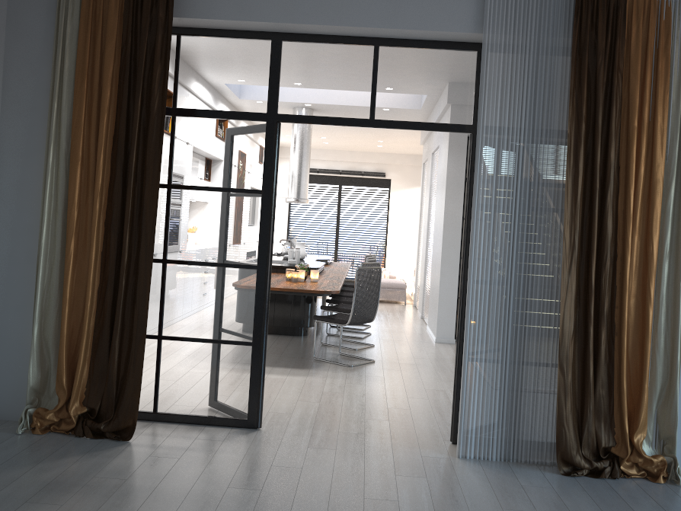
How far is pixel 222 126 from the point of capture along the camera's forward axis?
180 inches

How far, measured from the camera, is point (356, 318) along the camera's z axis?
6.98 metres

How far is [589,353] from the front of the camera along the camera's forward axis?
4.14m

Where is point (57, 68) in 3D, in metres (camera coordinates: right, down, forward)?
(-1.82, -1.20, 4.31)

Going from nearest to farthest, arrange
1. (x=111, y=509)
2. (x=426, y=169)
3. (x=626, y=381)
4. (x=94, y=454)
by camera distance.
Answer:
1. (x=111, y=509)
2. (x=94, y=454)
3. (x=626, y=381)
4. (x=426, y=169)

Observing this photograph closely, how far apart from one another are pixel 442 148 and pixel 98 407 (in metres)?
6.39

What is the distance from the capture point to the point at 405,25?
428cm

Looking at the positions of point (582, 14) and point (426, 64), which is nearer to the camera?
point (582, 14)

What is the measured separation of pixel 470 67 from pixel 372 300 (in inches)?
126

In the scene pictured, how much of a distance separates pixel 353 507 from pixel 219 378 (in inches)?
60.8

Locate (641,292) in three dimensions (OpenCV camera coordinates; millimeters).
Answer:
(1862, 230, 4198)

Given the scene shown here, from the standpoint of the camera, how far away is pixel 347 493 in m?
3.63

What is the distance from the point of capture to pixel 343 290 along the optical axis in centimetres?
1028

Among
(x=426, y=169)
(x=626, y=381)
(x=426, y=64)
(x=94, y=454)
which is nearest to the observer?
(x=94, y=454)

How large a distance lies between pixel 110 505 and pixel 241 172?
2226 millimetres

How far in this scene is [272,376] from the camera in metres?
6.24

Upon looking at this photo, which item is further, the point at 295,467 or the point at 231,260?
the point at 231,260

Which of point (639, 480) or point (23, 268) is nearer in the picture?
point (639, 480)

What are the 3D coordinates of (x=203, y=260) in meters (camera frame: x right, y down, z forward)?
(-0.94, 0.03, 4.62)

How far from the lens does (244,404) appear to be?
465cm

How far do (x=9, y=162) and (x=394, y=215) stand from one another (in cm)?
1313

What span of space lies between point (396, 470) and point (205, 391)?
4.72 ft

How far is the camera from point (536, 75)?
4.24m
